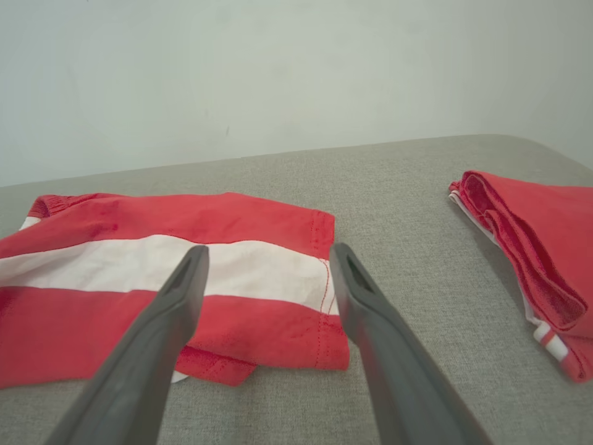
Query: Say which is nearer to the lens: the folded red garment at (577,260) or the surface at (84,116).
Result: folded red garment at (577,260)
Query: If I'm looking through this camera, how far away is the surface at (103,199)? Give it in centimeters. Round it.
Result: 22
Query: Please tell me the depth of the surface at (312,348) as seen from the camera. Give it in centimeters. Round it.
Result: 16
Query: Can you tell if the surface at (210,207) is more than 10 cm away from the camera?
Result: yes
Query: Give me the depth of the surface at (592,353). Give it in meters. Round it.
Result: 0.15
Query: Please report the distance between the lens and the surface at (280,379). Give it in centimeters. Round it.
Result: 17
